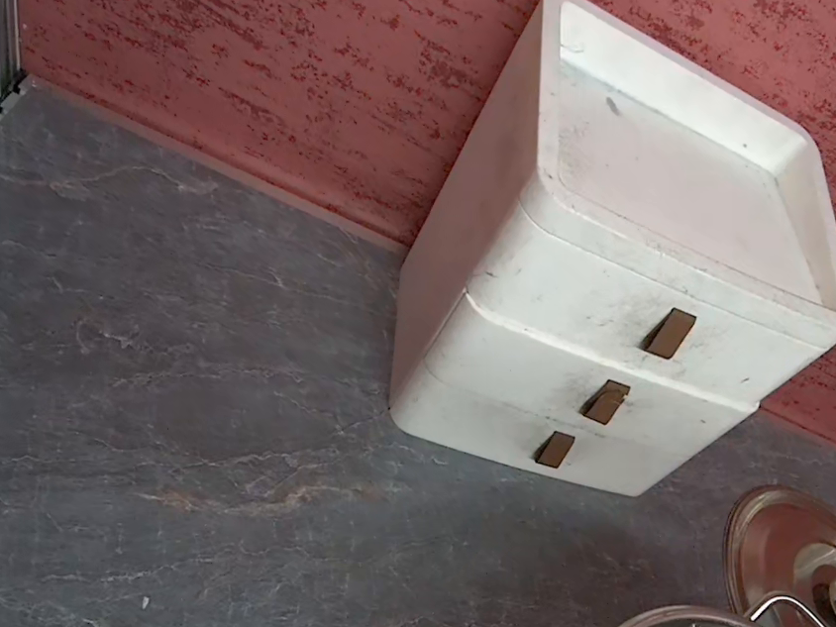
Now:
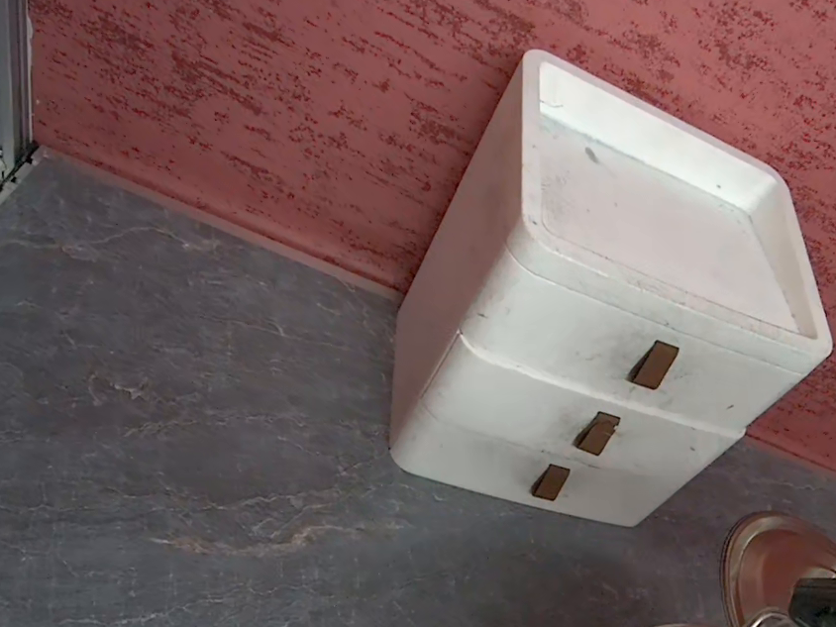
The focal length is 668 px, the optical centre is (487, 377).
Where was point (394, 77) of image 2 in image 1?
[404, 13]
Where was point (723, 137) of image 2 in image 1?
[753, 92]
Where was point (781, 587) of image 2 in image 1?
[783, 562]
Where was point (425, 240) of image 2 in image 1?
[432, 191]
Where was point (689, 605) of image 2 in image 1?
[690, 578]
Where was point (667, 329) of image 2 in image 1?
[685, 296]
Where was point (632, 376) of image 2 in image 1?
[645, 344]
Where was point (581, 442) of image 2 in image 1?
[589, 410]
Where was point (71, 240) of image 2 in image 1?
[60, 177]
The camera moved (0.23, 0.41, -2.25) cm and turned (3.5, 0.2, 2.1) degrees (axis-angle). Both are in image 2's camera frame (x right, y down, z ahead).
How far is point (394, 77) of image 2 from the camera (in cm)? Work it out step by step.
In image 1: (404, 13)
Lens distortion: small, but non-square pixels can throw off triangulation
Depth by eye ≈ 57.4 cm
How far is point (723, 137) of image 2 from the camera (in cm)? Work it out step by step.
In image 1: (753, 92)
Lens distortion: small, but non-square pixels can throw off triangulation
Depth by eye ≈ 59.3 cm
